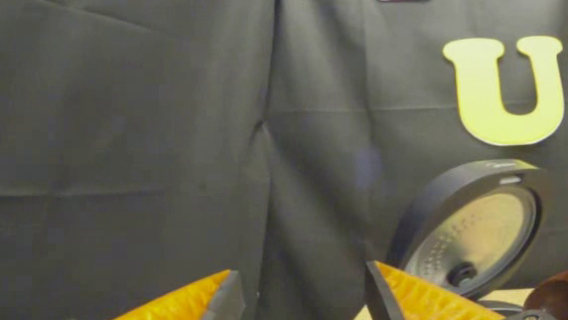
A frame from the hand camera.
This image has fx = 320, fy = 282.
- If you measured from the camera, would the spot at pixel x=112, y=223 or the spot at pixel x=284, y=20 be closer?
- The spot at pixel x=112, y=223 is the nearer one.
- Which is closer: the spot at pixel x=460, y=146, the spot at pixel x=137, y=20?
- That would be the spot at pixel x=137, y=20.
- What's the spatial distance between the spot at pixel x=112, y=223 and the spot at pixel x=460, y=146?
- My estimate is 84.3cm.
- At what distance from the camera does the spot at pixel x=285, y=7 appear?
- Roughly 96.0cm.
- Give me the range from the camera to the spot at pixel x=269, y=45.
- Roughly 95.8cm.
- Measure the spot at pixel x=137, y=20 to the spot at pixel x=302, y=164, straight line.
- 62.2cm or so.
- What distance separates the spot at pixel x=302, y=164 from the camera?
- Around 92.3cm.
